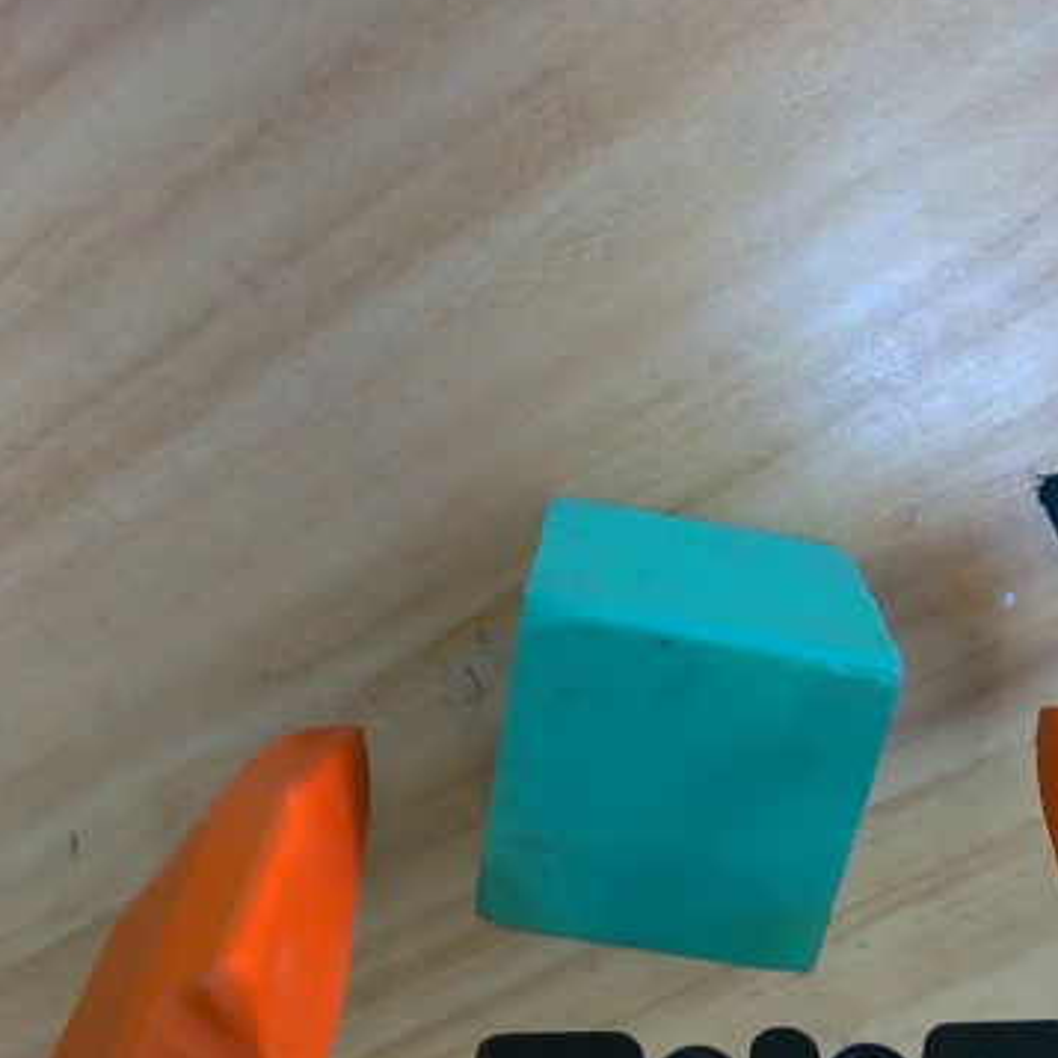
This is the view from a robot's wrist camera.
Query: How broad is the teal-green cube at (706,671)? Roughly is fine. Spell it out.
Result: four centimetres
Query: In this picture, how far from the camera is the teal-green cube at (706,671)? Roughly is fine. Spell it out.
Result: twelve centimetres
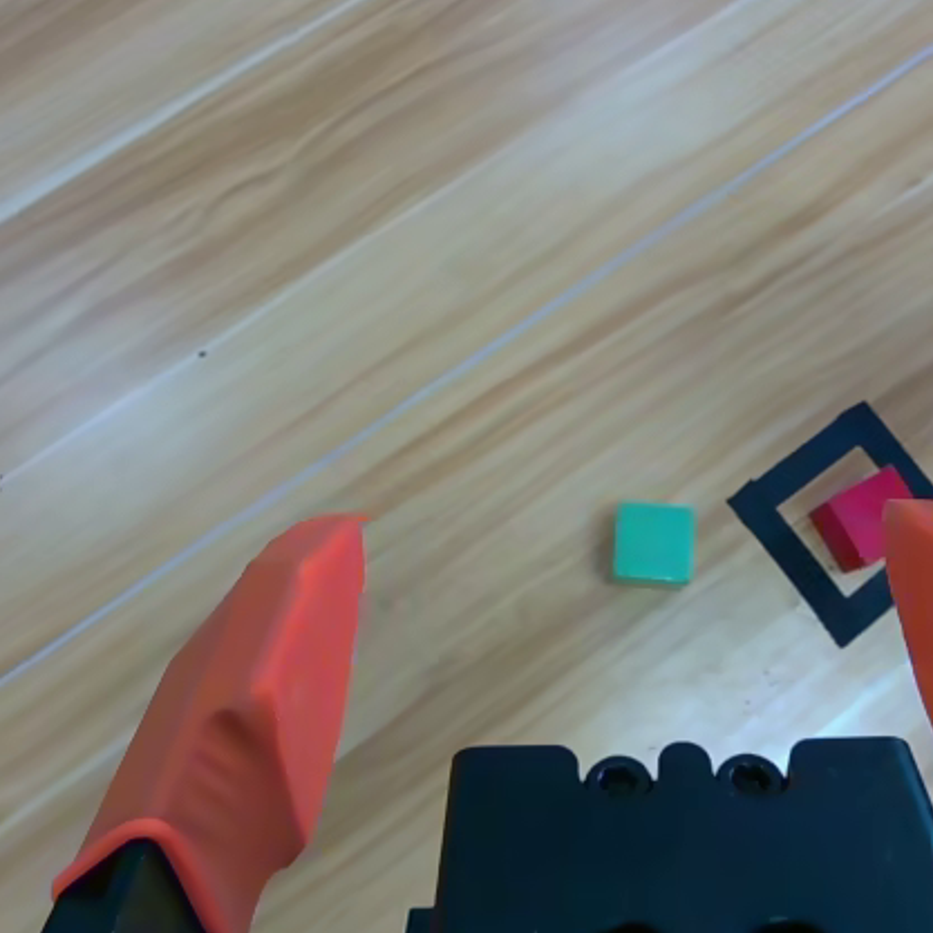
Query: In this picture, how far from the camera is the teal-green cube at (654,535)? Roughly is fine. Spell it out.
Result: forty-five centimetres
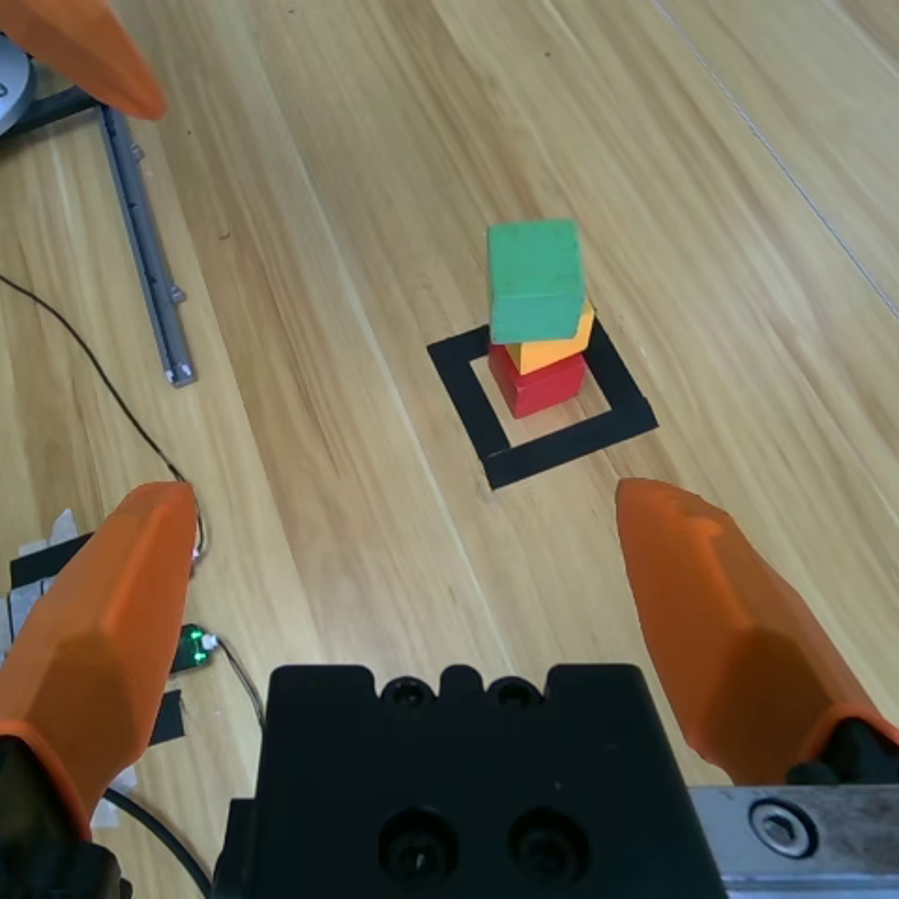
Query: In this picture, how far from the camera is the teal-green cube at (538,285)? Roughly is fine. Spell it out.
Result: thirty-two centimetres
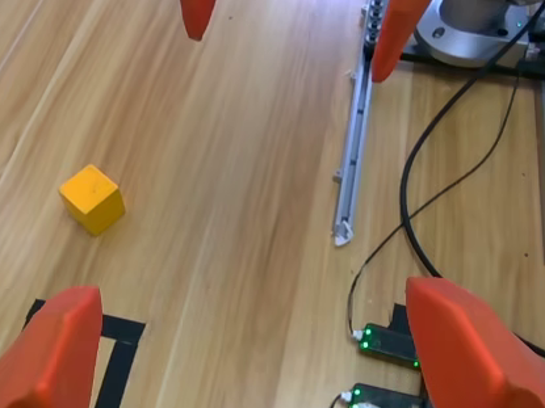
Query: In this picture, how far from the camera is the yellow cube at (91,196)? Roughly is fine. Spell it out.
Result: forty-five centimetres
